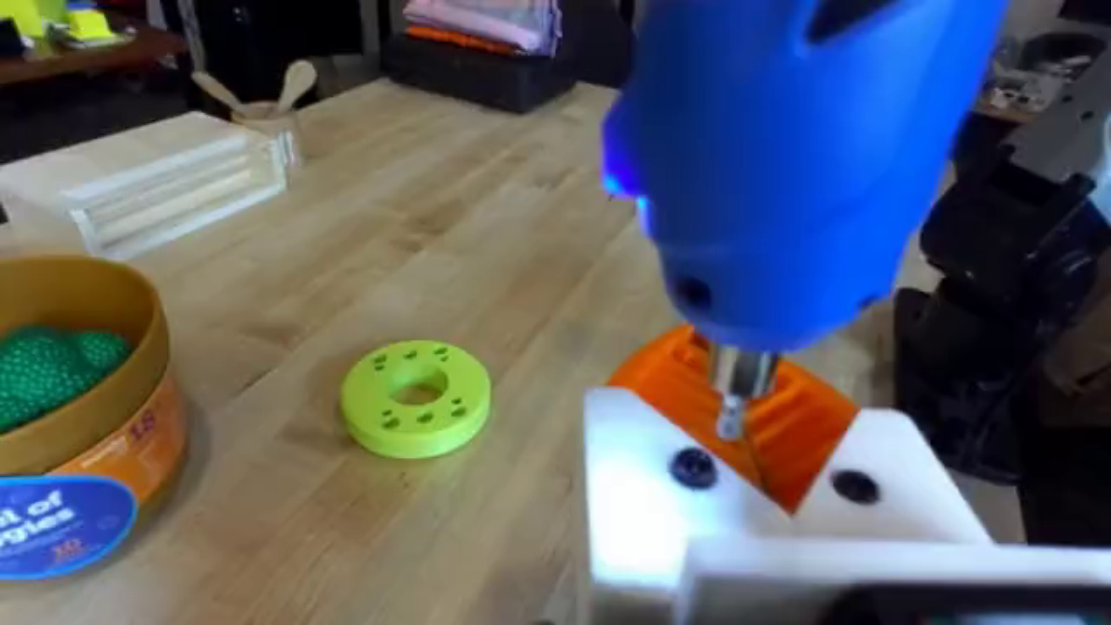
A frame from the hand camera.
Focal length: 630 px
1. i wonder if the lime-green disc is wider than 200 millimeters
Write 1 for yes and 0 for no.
0
